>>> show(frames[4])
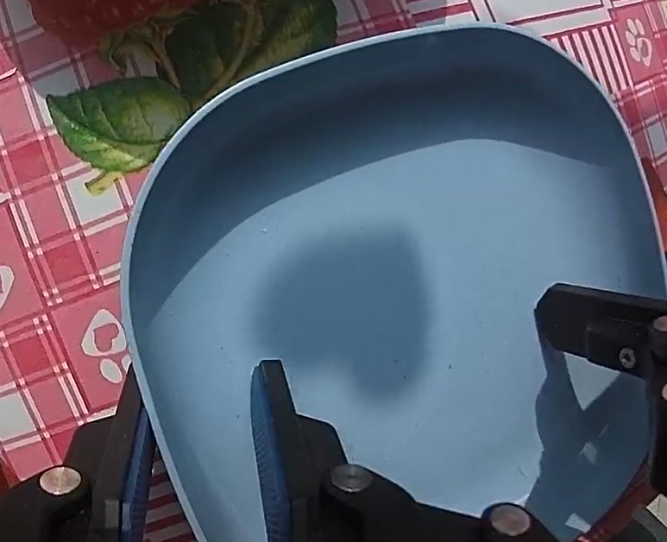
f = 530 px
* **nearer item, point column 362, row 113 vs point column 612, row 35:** point column 362, row 113
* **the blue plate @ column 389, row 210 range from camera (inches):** 6
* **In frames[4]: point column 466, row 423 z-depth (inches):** 6
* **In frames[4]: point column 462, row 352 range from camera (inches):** 6
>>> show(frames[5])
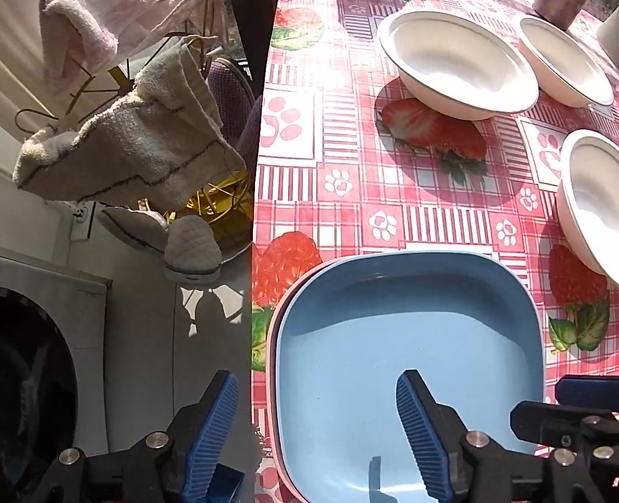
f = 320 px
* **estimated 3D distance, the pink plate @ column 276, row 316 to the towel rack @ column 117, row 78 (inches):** 19
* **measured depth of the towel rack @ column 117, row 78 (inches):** 15
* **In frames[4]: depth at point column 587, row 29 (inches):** 8
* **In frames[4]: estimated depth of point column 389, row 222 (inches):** 6
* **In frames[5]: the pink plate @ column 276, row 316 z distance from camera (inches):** 6
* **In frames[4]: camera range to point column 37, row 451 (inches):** 6
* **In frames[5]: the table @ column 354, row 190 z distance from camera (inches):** 9
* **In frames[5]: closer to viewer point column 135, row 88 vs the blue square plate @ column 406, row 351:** blue square plate @ column 406, row 351
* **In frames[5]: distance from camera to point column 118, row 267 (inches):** 32
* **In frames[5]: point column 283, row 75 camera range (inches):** 10
